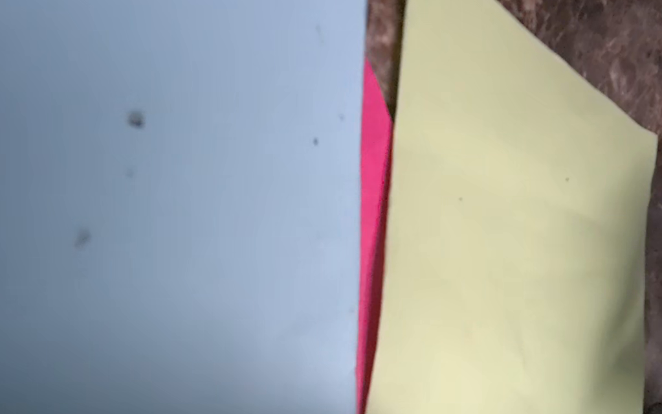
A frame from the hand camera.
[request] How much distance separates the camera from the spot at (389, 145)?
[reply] 93 mm
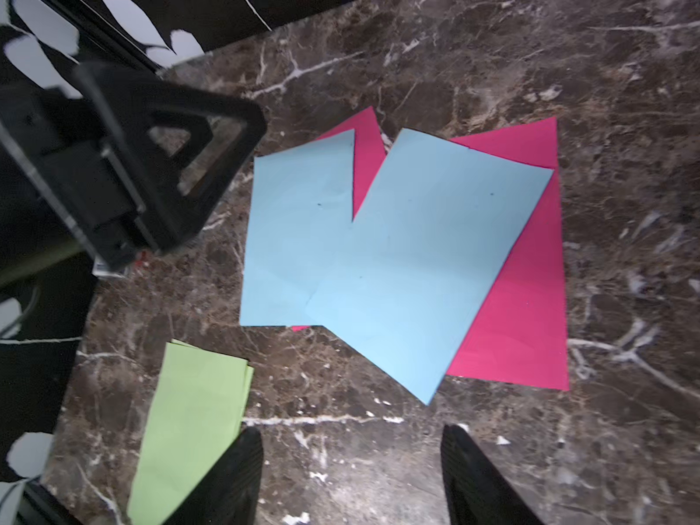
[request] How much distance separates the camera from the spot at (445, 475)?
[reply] 88 mm
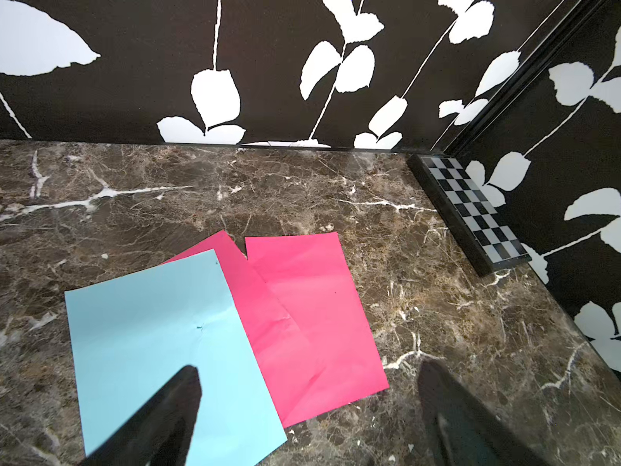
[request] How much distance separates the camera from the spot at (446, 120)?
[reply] 660 mm
